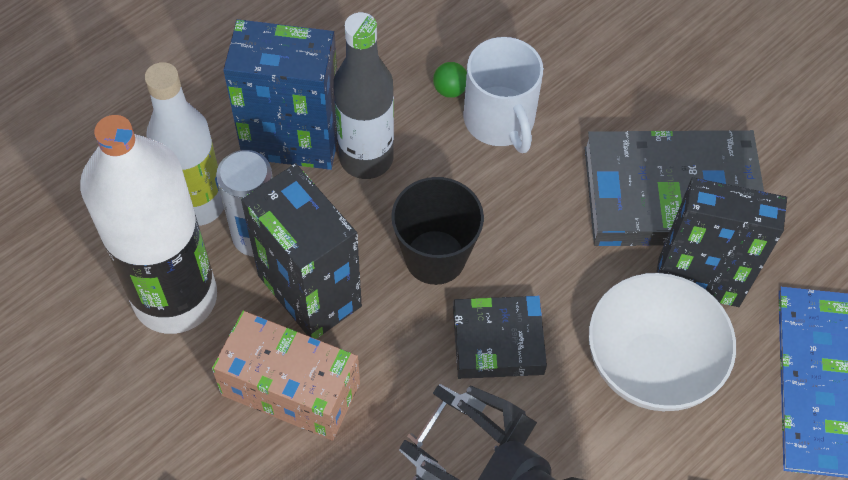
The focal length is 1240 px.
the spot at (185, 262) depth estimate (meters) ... 1.15
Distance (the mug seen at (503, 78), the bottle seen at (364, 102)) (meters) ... 0.23
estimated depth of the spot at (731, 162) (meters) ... 1.33
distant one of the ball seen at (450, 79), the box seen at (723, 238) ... ball
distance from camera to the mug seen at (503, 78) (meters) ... 1.39
